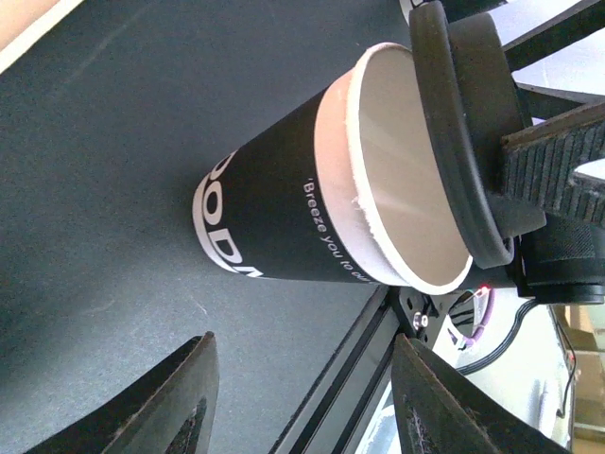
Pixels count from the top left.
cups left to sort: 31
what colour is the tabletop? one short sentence The tabletop is dark grey.
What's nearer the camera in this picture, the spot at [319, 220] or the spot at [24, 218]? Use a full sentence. Depth-wise, of the spot at [319, 220] and the spot at [24, 218], the nearer is the spot at [319, 220].
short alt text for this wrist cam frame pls Paper cup lying on a dark table
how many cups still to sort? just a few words 31 cups left
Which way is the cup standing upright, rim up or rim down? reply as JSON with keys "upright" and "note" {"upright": false, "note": "The cup isn't standing, it's lying on its side."}
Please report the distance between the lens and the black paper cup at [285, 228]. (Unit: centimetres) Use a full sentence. In camera coordinates, the black paper cup at [285, 228] has a depth of 12.6 cm.
